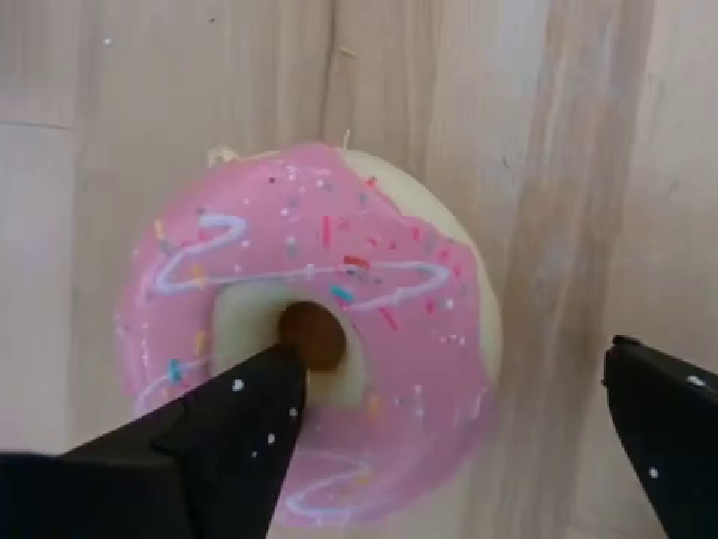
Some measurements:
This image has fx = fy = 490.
**What depth would a depth sensor at the camera report for the pink-iced donut seen at 319,321?**
10.7 centimeters

**For this image, is the camera closer to point 703,294 or not, when compared with point 661,384?**
no

**How much farther from the camera is point 392,27 than point 385,346?**
2.0 centimeters

**Estimate the real-world distance between point 392,27 and the pink-iced donut seen at 319,321.**
7.1 centimeters

